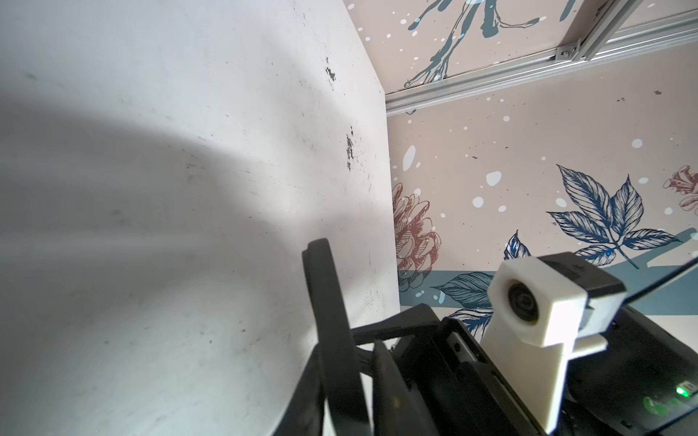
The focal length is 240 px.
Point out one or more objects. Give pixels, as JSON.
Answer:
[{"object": "thin black strip", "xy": [326, 295]}]

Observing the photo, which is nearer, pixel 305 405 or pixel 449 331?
pixel 305 405

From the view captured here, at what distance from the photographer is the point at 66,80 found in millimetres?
82

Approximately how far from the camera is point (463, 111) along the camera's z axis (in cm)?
61.3

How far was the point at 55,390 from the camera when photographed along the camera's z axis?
0.246ft

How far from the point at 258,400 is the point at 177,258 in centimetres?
9.8

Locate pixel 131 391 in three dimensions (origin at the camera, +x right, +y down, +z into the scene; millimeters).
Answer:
(-81, 63, 92)

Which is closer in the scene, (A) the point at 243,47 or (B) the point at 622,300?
(B) the point at 622,300

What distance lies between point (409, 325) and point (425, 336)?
19mm

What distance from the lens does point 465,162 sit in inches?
23.66

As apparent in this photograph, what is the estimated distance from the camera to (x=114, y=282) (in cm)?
9.0

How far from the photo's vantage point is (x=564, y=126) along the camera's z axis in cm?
52.9

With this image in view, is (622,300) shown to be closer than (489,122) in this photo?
Yes

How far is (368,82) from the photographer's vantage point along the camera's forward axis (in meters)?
0.468

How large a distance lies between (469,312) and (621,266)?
0.292 meters

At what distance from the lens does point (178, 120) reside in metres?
0.116

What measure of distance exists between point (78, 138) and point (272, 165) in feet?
0.342

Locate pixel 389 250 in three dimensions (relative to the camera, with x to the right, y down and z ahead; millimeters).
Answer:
(91, 77, 532)
